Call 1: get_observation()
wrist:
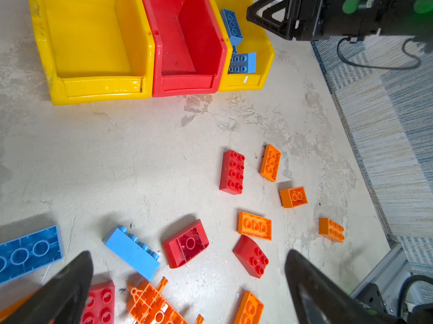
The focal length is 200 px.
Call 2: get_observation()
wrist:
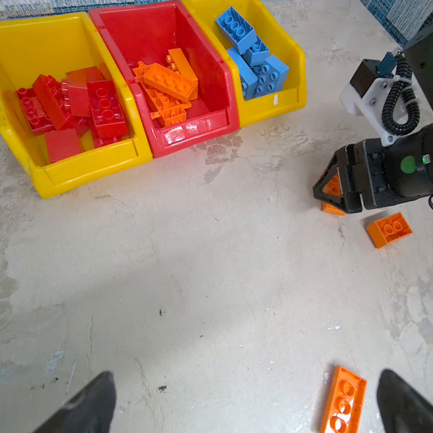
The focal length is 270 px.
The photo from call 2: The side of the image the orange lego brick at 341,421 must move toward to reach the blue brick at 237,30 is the left.
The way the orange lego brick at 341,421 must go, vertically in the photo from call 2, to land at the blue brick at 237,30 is up.
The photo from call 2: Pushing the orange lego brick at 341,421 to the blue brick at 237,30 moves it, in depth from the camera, farther
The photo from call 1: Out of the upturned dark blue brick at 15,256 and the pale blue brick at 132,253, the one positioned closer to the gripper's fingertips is the pale blue brick.
